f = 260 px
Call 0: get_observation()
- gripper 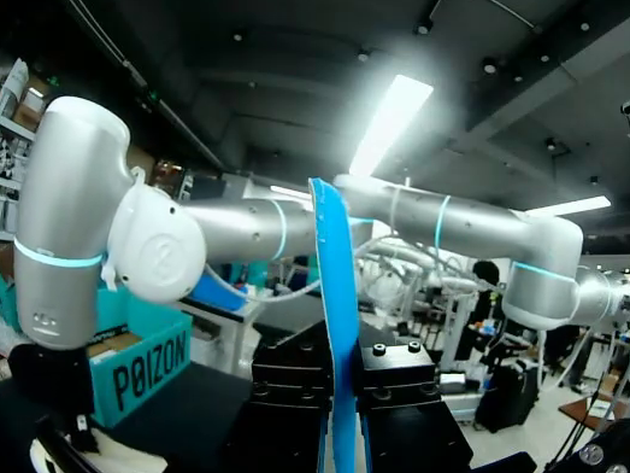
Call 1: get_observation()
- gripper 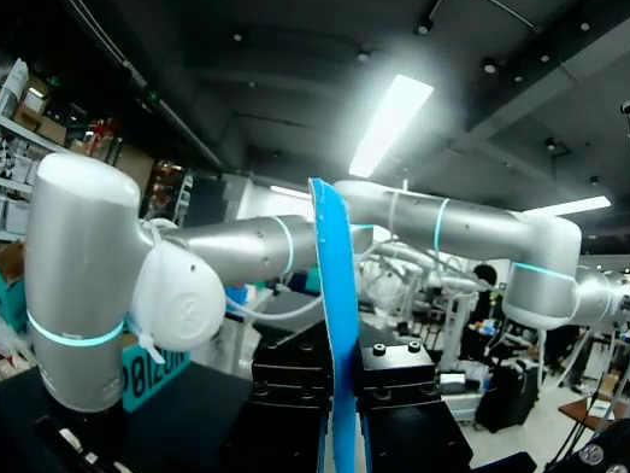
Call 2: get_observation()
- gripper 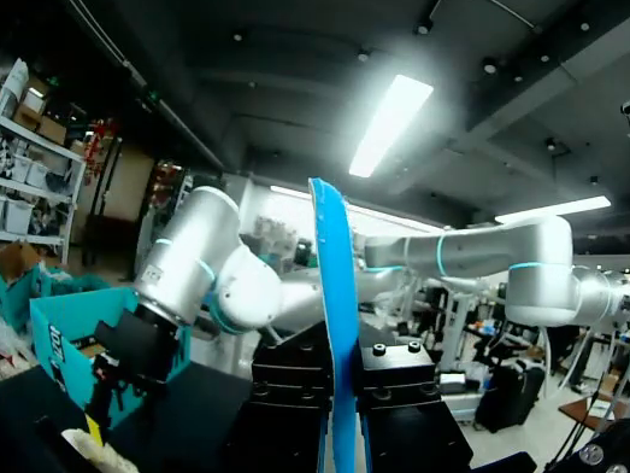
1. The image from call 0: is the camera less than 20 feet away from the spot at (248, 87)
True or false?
True.
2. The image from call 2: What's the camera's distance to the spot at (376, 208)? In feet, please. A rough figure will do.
13 feet.
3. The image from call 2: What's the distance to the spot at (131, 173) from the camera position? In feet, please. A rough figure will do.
10 feet.
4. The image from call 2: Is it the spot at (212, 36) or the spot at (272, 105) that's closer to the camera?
The spot at (212, 36).
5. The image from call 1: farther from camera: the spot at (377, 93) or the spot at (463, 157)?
The spot at (463, 157).
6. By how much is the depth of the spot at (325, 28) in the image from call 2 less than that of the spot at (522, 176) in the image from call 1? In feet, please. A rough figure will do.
3 feet.
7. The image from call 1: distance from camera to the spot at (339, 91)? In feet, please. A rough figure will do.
7 feet.
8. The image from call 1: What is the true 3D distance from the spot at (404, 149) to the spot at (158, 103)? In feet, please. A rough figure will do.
11 feet.
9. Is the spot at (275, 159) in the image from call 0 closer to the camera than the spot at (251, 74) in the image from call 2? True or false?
False.
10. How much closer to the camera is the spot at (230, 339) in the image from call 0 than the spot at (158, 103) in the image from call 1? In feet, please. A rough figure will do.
4 feet.
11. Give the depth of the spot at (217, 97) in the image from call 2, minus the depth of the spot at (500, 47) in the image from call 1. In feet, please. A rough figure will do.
6 feet.
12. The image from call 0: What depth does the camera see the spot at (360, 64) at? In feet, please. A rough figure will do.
6 feet.
